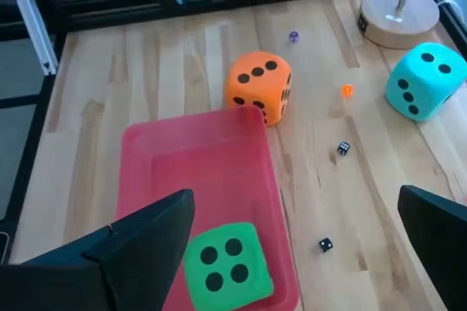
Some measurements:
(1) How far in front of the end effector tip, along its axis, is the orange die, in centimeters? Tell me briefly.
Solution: The gripper's remaining advance to be level with the orange die is 29.8 cm.
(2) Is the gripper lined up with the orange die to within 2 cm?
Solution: No
